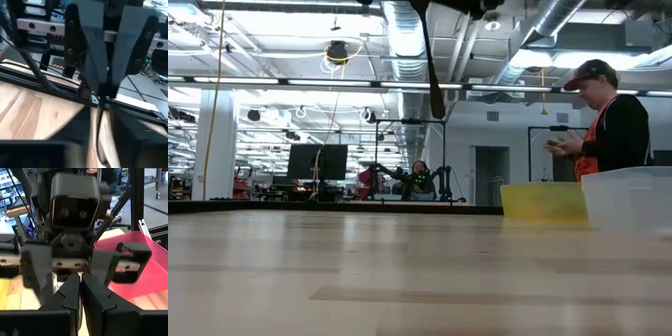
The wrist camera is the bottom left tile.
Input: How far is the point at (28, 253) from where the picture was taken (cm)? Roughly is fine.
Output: 15
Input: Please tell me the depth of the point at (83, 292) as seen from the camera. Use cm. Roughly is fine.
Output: 9
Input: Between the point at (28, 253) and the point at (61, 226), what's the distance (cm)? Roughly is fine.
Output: 4
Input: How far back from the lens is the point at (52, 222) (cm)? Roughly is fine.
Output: 16
